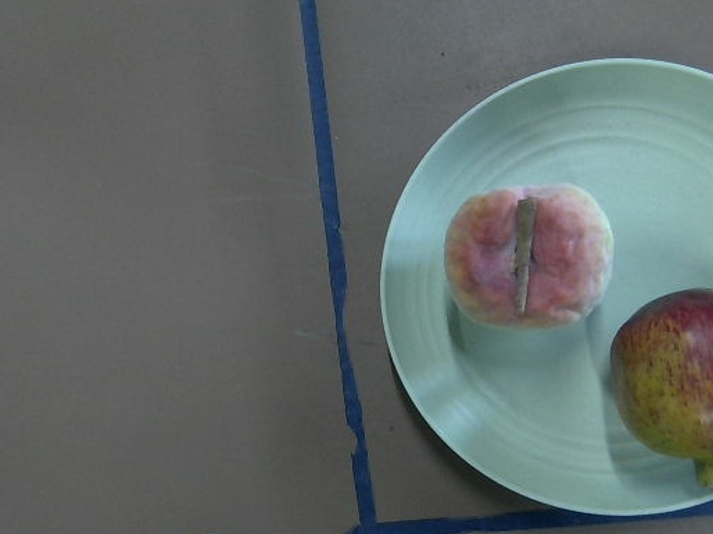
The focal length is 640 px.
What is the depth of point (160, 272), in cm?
40.5
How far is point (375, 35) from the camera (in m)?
0.383
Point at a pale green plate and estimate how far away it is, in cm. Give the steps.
Position in the image: (692, 167)
Edges: (593, 61), (593, 512)
Span in pixels = 512 - 61 = 451 px
True span ≈ 22.6 cm
Distance from the camera = focal length × true span / span in pixels = 640 × 22.6 / 451 = 32.1 cm
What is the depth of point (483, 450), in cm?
33.4
